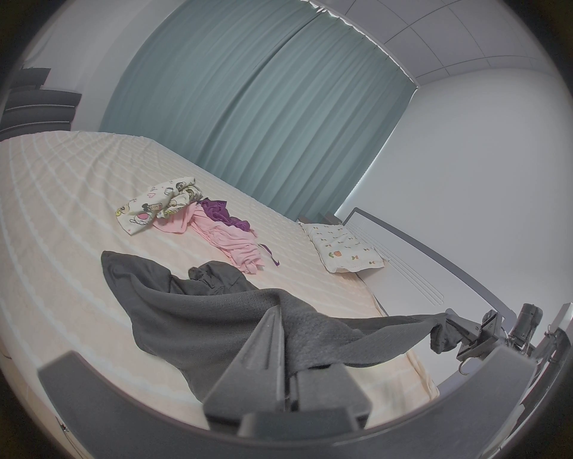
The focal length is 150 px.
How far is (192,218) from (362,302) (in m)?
0.876

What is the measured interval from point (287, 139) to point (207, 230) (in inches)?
53.55

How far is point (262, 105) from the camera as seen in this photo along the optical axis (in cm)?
126.9

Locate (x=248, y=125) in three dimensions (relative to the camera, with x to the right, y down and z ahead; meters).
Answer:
(-0.370, -1.026, 1.334)

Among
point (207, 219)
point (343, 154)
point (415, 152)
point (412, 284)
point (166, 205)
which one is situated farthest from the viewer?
point (343, 154)

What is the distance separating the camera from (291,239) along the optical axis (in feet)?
3.101

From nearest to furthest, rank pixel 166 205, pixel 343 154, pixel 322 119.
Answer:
pixel 166 205 → pixel 322 119 → pixel 343 154

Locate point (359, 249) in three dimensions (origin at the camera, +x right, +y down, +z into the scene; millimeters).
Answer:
(484, 127, 952)

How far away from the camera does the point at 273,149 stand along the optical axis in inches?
57.37

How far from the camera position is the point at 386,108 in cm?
135.1

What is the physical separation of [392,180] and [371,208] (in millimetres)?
327

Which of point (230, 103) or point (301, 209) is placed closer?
point (230, 103)

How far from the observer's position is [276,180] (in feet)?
5.215

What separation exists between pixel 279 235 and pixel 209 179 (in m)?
0.662

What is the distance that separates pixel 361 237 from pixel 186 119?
201.7cm

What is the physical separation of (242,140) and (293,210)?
36.81 inches

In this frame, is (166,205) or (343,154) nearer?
(166,205)

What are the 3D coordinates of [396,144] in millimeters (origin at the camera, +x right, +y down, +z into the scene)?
(1193, -921, 1311)

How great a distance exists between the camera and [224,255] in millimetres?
451

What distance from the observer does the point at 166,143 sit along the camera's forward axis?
1.259m

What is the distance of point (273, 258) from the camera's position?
2.013ft

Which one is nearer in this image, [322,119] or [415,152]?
[415,152]

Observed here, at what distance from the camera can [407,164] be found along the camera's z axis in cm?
108.5
